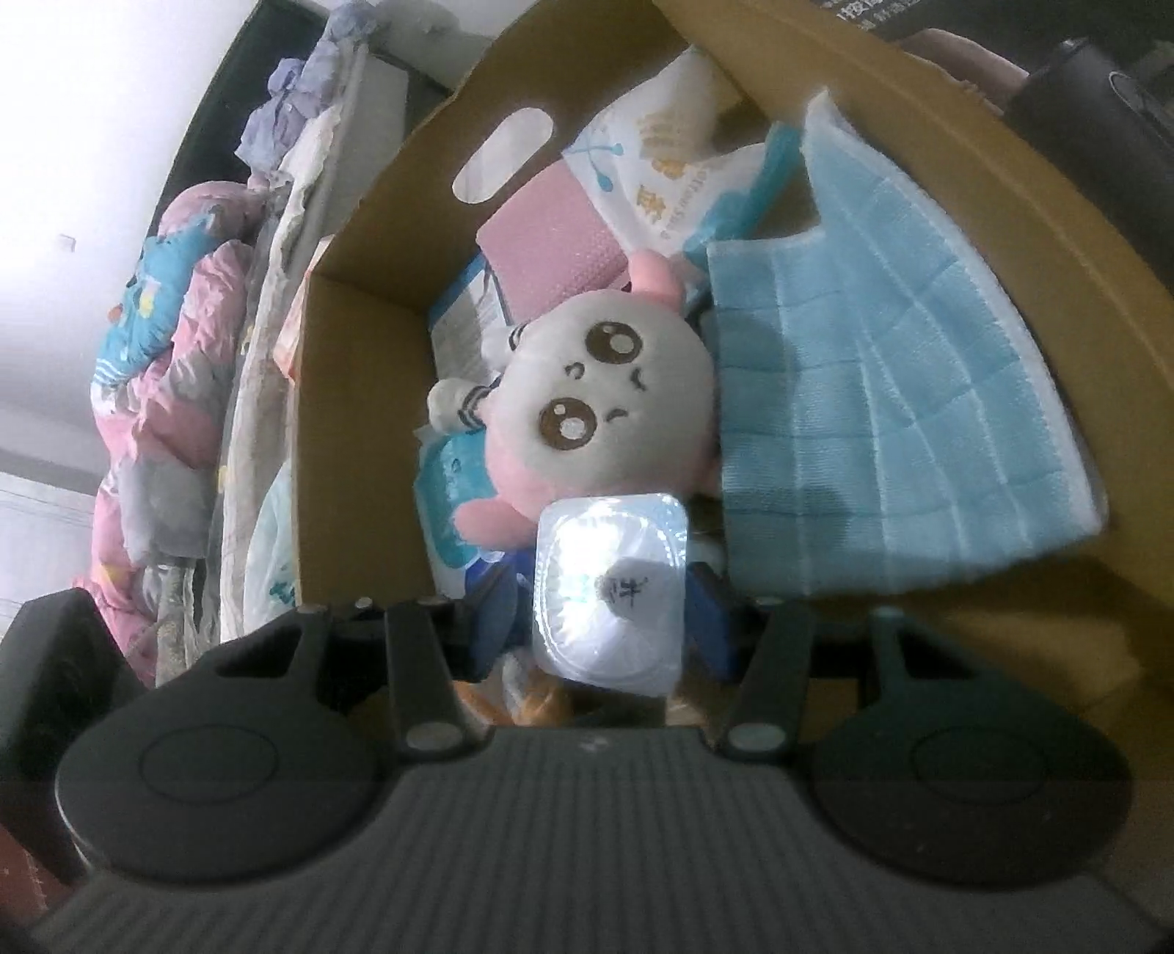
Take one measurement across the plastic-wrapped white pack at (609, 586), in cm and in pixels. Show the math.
True span ≈ 4.6 cm
Edges: (606, 688), (613, 497)
Span in pixels = √((613 - 606)² + (688 - 497)²) = 191 px
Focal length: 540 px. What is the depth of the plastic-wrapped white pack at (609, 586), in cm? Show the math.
Depth = focal length · true span / span in pixels = 540 · 4.6 / 191 = 13.0 cm
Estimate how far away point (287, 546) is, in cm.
28.2
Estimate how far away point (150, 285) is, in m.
1.083
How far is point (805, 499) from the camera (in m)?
0.172
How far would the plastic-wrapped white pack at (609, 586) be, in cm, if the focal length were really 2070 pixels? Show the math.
Depth = focal length · true span / span in pixels = 2070 · 4.6 / 191 = 49.9 cm
